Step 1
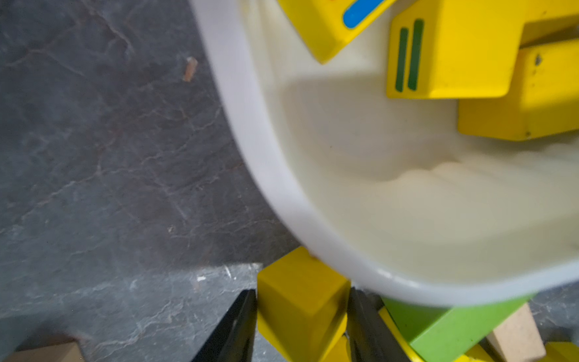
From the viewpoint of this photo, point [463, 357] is 124 millimetres away.
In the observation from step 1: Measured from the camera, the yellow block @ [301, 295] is 83 millimetres away.
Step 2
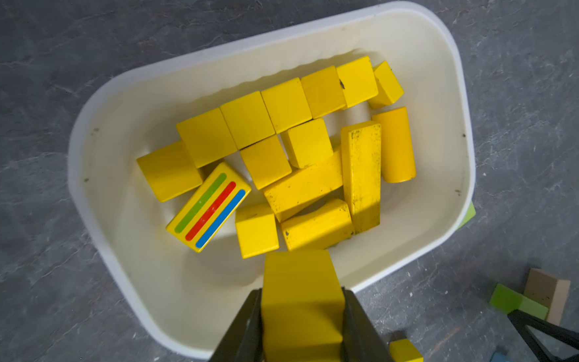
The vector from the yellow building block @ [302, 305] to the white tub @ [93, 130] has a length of 123 millimetres.
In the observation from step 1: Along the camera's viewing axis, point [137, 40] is 83 millimetres out.
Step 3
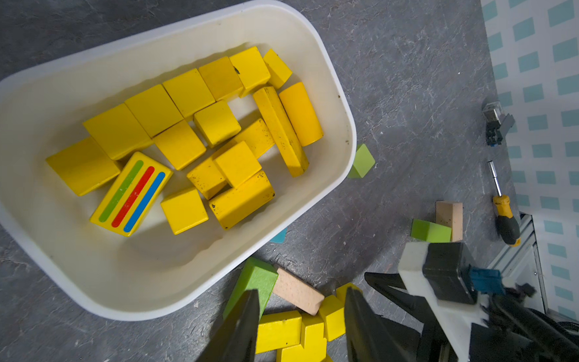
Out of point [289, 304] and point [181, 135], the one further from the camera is point [289, 304].
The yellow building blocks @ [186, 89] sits 189 millimetres from the camera.
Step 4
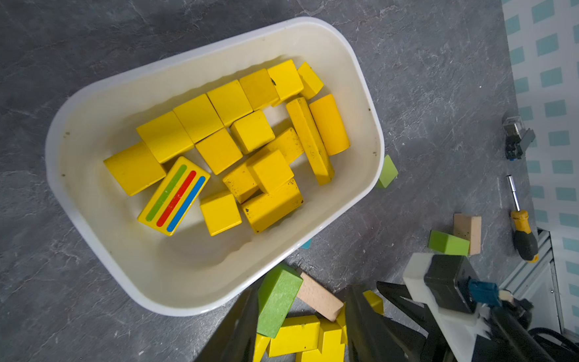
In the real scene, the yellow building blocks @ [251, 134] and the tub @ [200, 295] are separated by 132 millimetres, point to point.
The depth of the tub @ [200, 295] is 176 millimetres.
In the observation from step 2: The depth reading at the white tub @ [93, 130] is 111 millimetres.
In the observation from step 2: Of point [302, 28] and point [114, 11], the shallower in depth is point [302, 28].
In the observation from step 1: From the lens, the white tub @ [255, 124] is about 32 millimetres away.
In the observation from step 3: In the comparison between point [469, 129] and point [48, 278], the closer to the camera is point [48, 278].
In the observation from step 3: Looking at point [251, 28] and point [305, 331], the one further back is point [305, 331].
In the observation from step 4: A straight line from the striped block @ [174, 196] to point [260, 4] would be 207 millimetres long.
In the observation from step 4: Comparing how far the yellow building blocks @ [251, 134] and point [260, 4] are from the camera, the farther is point [260, 4].
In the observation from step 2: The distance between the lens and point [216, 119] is 152 millimetres.
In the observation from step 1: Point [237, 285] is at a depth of 113 millimetres.
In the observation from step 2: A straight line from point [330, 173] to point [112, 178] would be 148 millimetres long.
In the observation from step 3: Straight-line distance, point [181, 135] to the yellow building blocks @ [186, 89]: 37 millimetres.
